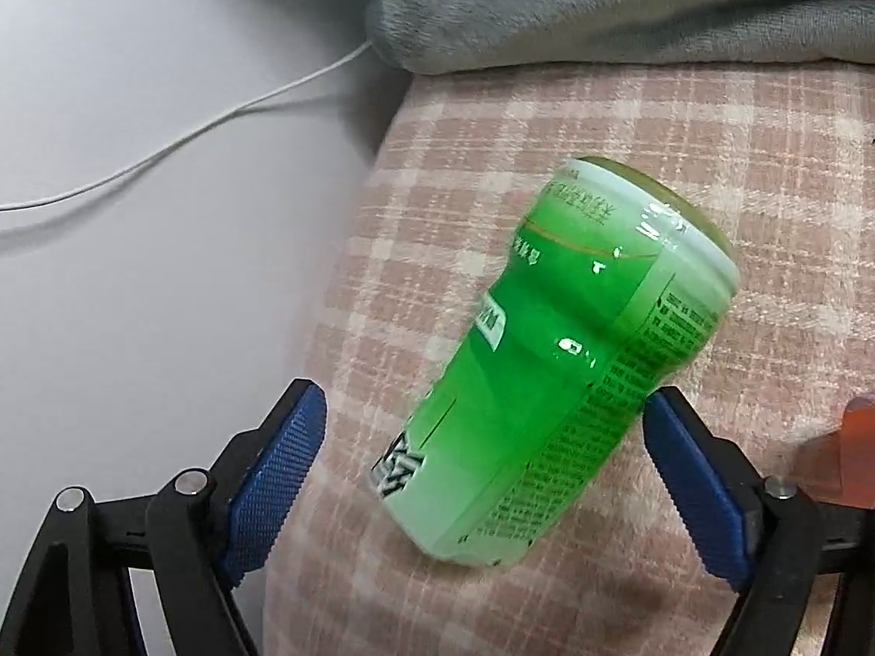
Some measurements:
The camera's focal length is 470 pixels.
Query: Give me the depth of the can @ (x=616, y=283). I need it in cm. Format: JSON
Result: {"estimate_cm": 10.2}
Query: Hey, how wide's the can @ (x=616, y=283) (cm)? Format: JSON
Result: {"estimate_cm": 5.0}
